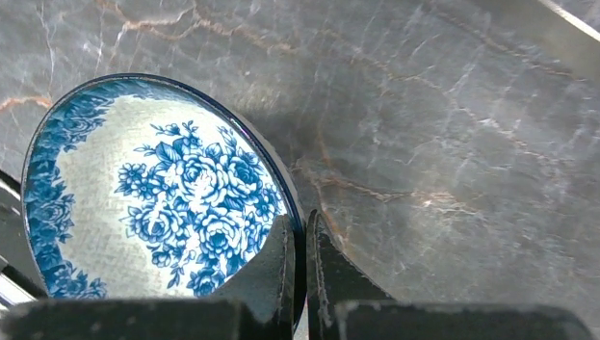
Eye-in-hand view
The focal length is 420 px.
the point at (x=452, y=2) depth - 7.3 inches
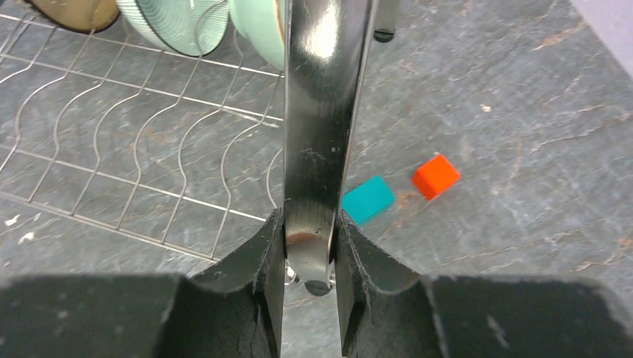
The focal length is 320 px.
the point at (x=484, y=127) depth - 11.9 inches
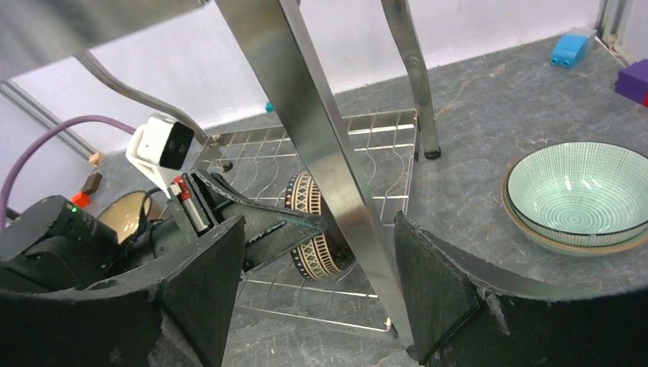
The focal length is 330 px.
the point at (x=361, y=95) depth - 24.7 inches
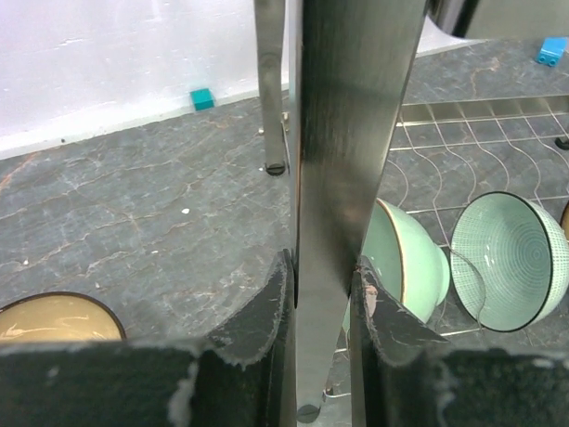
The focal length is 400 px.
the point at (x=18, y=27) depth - 17.0 inches
